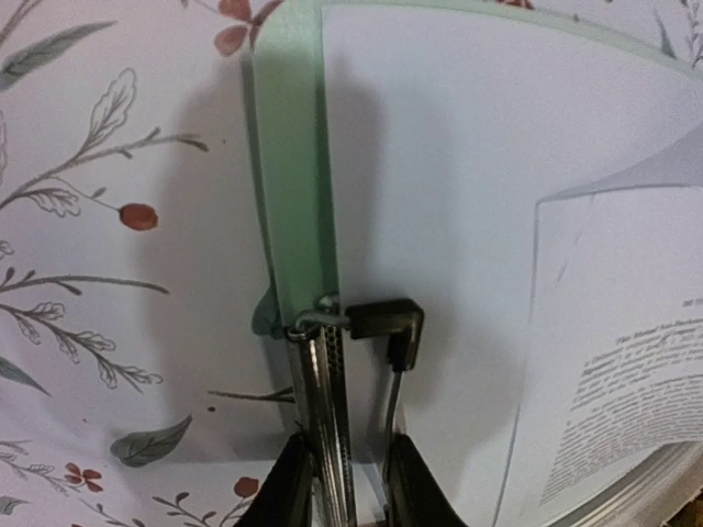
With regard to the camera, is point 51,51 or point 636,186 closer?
point 51,51

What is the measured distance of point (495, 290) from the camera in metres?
0.085

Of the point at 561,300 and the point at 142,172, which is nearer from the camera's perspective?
the point at 142,172

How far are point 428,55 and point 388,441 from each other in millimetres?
91

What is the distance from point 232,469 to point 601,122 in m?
0.138

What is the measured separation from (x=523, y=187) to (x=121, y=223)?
86 millimetres

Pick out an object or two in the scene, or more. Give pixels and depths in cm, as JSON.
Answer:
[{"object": "flat mint-green folder", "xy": [288, 165], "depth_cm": 6.7}]

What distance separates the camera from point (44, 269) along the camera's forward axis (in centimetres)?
6.2

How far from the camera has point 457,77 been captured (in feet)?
0.219

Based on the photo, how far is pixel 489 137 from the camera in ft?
0.237

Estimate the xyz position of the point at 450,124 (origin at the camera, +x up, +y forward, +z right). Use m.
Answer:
(0.027, 0.070, 0.020)

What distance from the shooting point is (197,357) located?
0.078 metres

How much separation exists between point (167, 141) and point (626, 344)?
0.155 metres

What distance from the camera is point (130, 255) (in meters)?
0.067

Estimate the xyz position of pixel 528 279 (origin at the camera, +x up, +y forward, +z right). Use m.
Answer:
(-0.005, 0.086, 0.045)

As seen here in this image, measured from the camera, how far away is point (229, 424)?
8.6 cm

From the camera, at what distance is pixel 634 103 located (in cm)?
7.7
